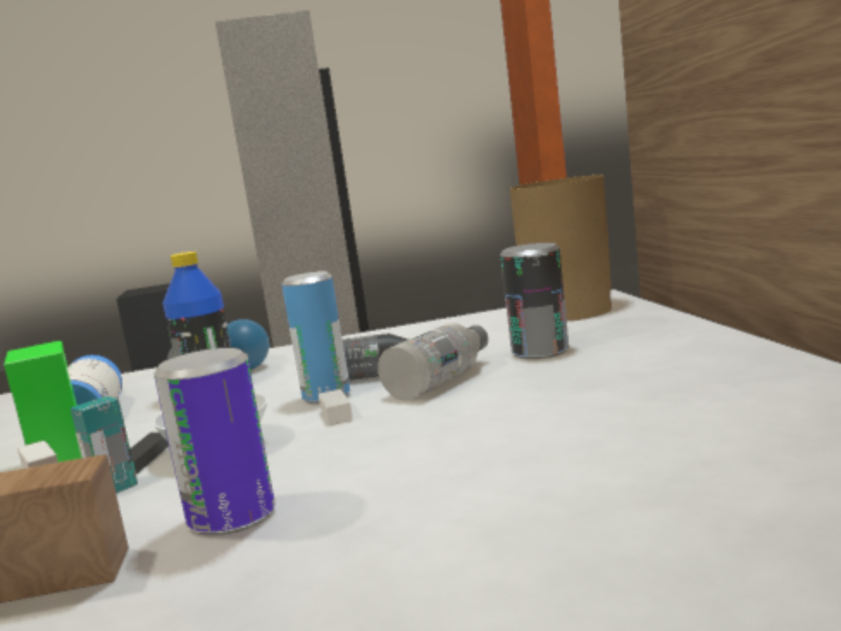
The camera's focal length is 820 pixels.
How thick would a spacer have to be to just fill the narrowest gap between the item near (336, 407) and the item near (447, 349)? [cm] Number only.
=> 4
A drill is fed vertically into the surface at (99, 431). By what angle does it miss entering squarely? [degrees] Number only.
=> 90
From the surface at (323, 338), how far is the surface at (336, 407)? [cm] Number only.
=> 9
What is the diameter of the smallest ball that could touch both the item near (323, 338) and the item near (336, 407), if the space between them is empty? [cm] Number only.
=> 2
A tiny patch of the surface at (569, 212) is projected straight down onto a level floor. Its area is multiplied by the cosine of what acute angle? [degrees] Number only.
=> 90
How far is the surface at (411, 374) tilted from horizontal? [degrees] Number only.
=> 89
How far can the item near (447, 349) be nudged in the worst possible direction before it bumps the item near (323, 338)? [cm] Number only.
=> 4
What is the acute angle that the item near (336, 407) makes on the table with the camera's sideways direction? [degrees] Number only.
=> 75
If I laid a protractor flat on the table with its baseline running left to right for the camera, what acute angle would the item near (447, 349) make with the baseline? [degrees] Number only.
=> 54
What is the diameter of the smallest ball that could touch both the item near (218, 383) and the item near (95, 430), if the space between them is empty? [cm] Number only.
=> 11
